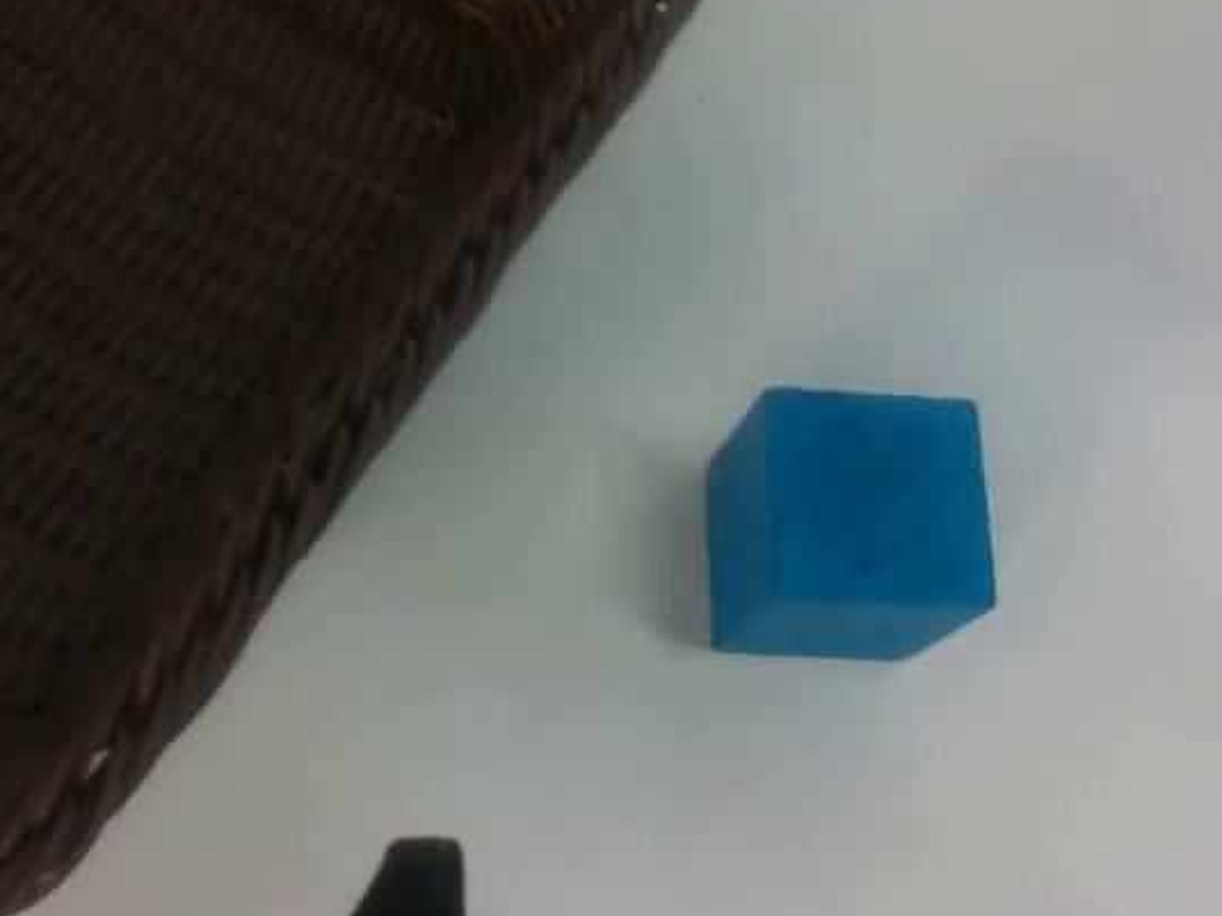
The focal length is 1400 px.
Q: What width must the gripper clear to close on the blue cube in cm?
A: 7 cm
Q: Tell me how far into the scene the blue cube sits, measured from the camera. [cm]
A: 30 cm
